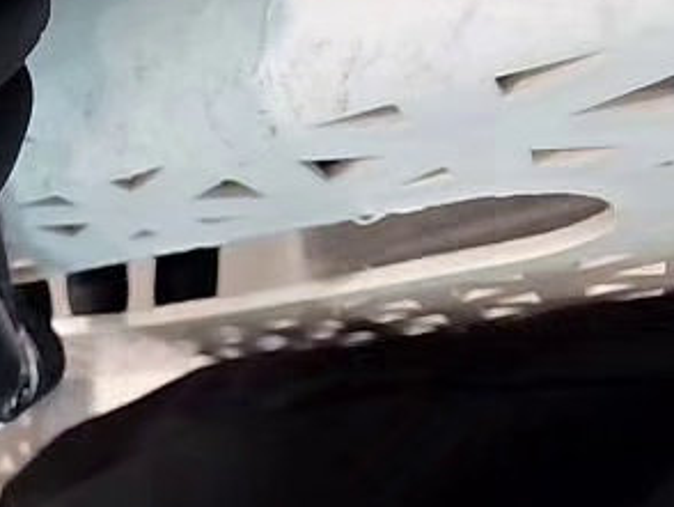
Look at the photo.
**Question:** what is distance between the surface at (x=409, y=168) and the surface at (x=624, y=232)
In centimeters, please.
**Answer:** 5.0

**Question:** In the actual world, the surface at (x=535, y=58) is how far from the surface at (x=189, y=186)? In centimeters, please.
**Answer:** 4.1

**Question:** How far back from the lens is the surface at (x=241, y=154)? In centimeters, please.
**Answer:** 7.9

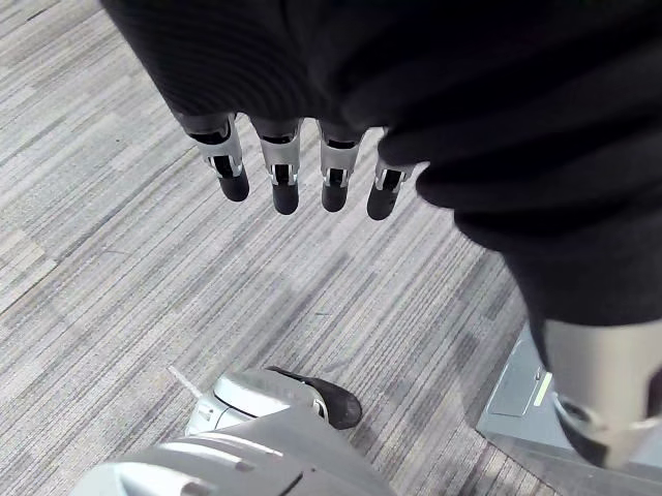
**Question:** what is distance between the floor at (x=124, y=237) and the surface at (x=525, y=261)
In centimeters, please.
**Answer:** 72.8

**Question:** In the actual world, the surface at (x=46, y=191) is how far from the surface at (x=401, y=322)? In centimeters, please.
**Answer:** 77.7

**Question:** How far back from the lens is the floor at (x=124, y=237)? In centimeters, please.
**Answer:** 62.7

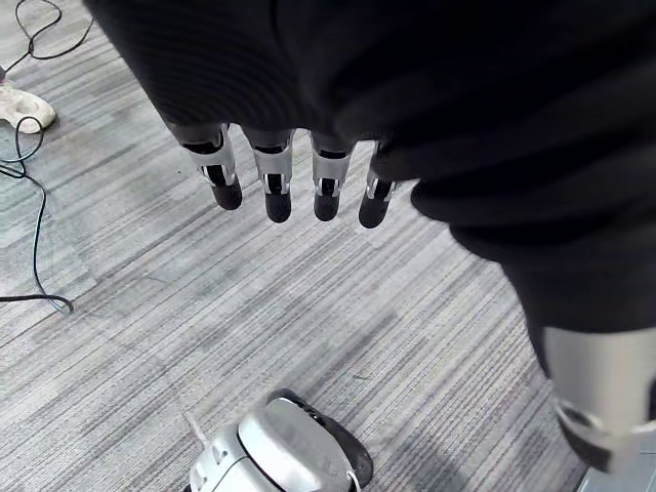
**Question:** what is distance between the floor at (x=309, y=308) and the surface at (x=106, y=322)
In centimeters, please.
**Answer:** 36.5

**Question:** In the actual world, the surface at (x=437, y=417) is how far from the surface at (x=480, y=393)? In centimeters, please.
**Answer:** 8.2

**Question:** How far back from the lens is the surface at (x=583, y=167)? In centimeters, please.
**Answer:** 6.8

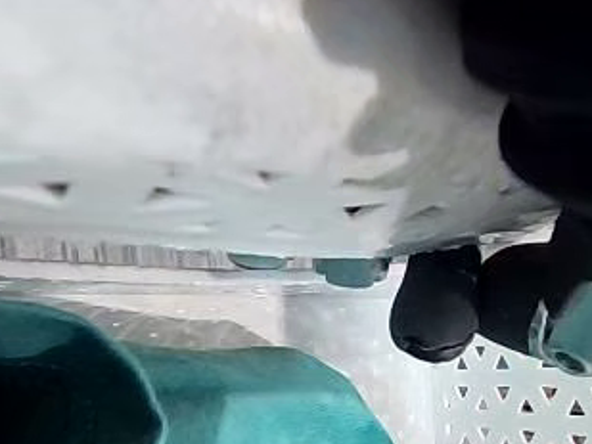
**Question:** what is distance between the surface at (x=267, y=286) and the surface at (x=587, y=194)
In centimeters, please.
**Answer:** 15.1

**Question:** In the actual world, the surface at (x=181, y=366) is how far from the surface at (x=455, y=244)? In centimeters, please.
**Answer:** 8.5

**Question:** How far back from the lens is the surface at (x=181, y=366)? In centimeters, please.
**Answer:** 16.3

